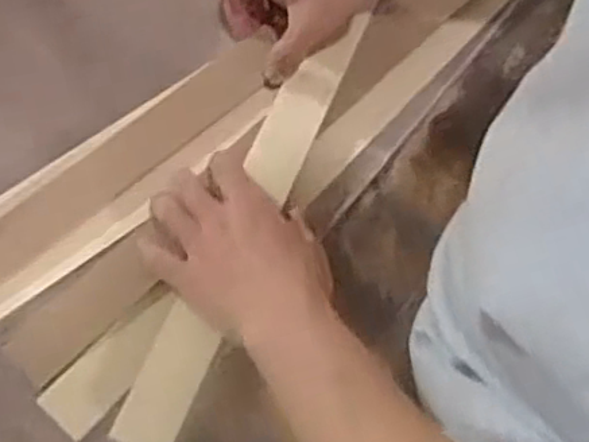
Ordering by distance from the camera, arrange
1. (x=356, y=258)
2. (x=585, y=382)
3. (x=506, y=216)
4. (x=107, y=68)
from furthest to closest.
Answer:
(x=107, y=68), (x=356, y=258), (x=506, y=216), (x=585, y=382)

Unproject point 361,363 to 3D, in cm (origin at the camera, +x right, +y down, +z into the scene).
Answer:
(3.5, 7.5, 44.4)

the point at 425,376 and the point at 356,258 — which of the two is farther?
the point at 356,258

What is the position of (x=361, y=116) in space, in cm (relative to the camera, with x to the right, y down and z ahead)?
(5.1, -7.9, 64.1)

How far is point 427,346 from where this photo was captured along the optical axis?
0.51 m

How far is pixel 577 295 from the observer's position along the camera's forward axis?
0.979 feet

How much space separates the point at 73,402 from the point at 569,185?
364mm

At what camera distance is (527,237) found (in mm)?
353

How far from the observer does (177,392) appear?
535mm

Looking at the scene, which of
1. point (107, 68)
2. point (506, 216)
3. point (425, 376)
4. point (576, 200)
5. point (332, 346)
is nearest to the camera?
point (576, 200)

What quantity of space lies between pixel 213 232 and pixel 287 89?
14.0 cm

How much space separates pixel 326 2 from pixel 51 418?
338 millimetres

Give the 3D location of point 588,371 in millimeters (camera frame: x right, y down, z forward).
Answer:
(101, 52, 292)

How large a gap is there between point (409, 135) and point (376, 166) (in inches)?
1.47

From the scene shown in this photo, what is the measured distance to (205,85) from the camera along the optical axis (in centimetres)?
64.6

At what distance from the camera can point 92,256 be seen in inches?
23.54

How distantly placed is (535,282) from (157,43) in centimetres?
41.7

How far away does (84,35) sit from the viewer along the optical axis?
646mm

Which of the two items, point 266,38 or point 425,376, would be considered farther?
point 266,38

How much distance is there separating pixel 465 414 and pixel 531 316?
17.7cm

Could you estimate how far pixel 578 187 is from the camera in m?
0.33

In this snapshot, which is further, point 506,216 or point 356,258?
point 356,258

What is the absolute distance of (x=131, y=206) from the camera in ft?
2.00
